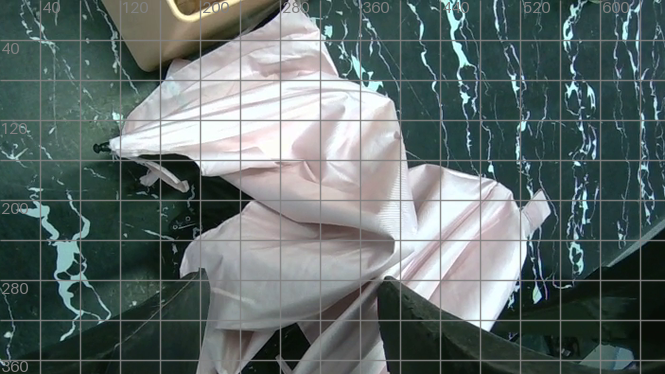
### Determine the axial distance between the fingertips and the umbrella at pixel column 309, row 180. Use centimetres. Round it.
5

